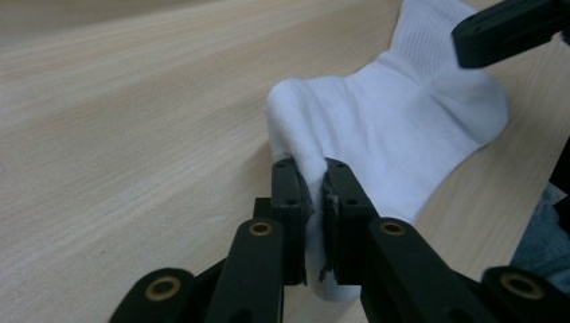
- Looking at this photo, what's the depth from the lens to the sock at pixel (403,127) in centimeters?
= 18.2
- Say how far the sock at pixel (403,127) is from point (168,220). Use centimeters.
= 14.5
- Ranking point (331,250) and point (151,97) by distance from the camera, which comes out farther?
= point (151,97)
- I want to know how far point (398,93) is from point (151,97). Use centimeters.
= 15.2
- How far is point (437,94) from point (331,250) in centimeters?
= 16.9
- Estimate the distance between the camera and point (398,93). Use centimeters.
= 19.5
